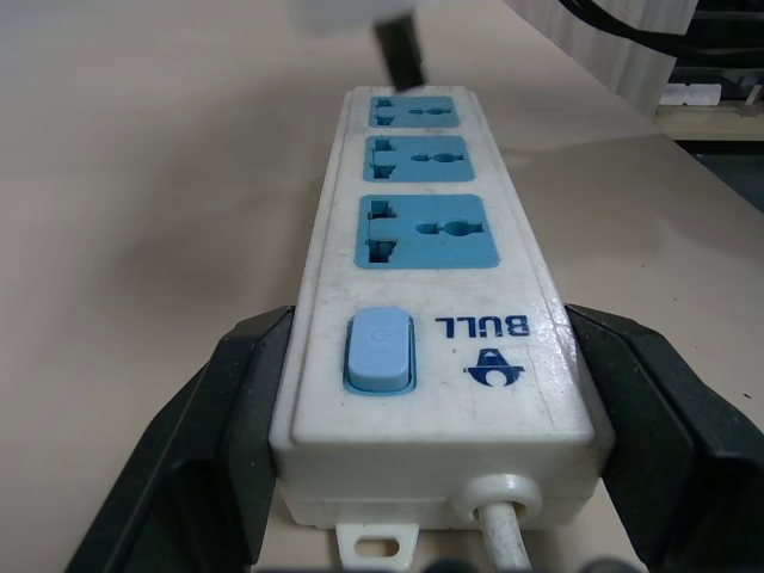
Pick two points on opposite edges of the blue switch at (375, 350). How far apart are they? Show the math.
True size ≈ 1.1 cm
Edge pixels: (346, 350), (412, 350)
Size in the image = 412 - 346 = 66 px
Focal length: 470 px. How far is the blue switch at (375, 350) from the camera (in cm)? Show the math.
Depth = focal length · true size / size in the image = 470 · 1.1 / 66 = 7.8 cm
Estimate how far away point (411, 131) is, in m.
0.161
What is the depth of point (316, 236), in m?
0.117
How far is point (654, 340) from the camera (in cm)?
7.5
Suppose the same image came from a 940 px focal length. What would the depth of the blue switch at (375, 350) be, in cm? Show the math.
Depth = focal length · true size / size in the image = 940 · 1.1 / 66 = 15.7 cm
